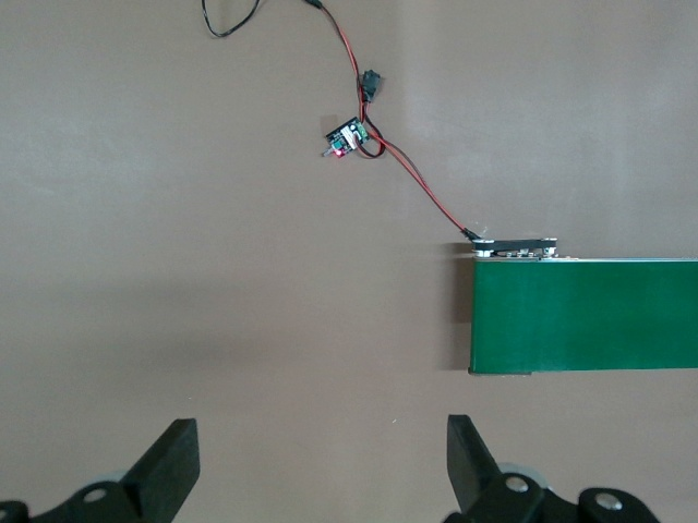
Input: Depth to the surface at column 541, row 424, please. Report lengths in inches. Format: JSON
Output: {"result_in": 25.5}
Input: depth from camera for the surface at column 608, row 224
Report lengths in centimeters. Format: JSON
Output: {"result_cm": 60.5}
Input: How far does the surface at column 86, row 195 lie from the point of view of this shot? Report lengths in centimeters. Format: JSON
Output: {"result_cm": 57.2}
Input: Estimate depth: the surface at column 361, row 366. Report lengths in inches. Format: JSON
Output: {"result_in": 24.5}
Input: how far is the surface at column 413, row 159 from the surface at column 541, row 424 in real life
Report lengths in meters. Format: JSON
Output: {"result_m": 0.448}
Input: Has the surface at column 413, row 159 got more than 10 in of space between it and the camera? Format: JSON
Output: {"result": true}
